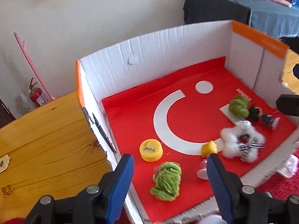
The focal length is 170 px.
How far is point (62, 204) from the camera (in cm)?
6.5
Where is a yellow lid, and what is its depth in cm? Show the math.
Location: (151, 150)
Endpoints: (147, 139), (154, 162)
Size in pixels = √((154 − 147)² + (162 − 139)²) = 24 px
Real size ≈ 3.1 cm
Distance from the camera = focal length × real size / size in pixels = 170 × 3.1 / 24 = 22.0 cm
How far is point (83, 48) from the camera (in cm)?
111.5
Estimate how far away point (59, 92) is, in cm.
126.0
